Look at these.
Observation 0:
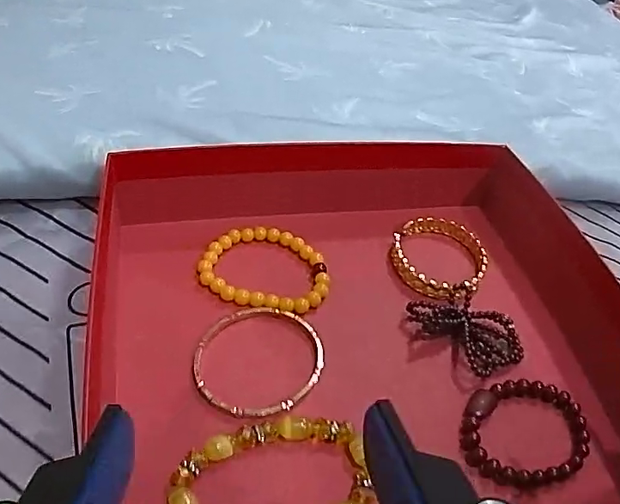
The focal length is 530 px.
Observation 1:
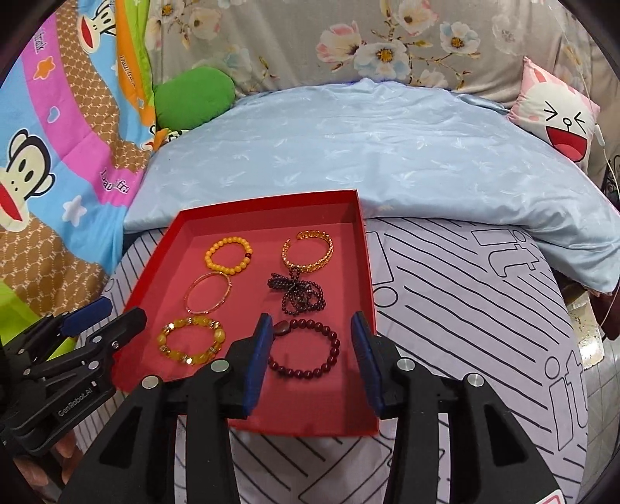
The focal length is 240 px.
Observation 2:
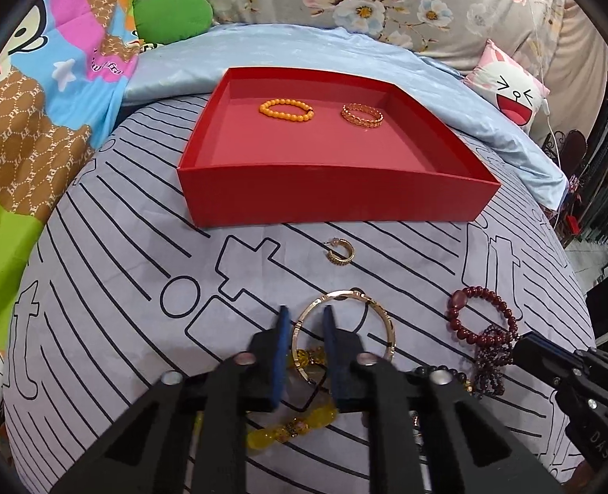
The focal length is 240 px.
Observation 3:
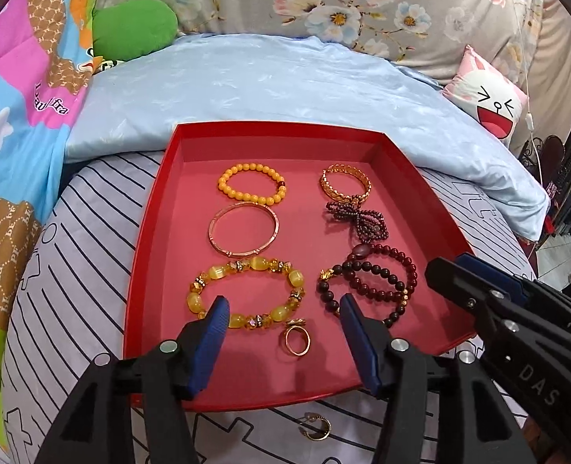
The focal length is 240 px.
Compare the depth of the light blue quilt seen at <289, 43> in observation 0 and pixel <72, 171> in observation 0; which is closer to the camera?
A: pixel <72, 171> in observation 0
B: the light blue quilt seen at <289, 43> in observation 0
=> A
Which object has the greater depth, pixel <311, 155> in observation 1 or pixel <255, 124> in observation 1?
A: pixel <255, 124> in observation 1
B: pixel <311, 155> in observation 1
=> A
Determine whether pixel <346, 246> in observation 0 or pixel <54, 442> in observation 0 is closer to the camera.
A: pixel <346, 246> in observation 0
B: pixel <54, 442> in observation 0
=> B
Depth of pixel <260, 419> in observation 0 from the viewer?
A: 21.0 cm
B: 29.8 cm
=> A
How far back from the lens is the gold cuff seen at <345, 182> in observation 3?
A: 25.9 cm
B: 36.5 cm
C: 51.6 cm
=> A
